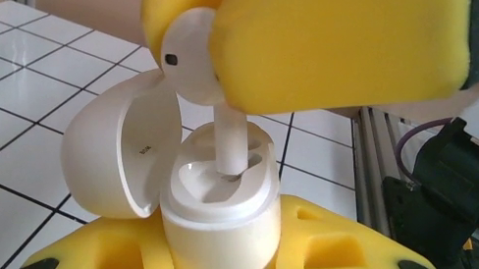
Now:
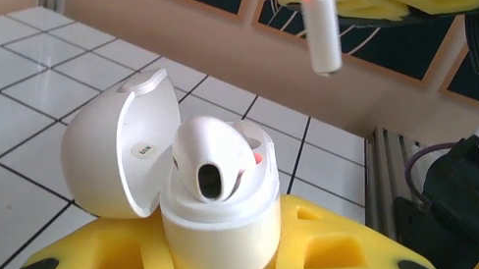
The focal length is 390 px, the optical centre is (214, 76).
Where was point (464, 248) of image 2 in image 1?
[455, 227]
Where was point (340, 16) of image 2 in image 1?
moved
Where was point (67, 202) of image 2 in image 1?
[51, 211]
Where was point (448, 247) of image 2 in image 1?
[438, 227]
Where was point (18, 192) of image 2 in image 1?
out of view
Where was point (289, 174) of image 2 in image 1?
[278, 161]
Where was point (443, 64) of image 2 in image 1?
hidden
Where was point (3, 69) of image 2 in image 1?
out of view
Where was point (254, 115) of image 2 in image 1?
hidden
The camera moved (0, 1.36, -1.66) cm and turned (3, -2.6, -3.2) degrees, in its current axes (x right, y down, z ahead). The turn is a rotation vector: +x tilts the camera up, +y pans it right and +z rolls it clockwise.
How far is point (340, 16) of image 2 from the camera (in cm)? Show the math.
In image 1: it moved, so can't triangulate
Depth: about 12.3 cm
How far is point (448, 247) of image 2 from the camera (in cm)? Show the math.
In image 1: (438, 227)
Lens distortion: small
Without the rotation = (438, 227) rotated by (-3, 2.6, 3.2) degrees = (458, 269)
Parallax in y = 269 - 247 = 22 px
Pixels from centre = 269 - 76 = 193 px
Depth = (focal length * move down - pixels from centre * move ahead) / parallax = (390 * 1.36 - 193 * (-1.66)) / 22 = (530.4 - (-320.38)) / 22 = 850.78 / 22 = 38.7 cm
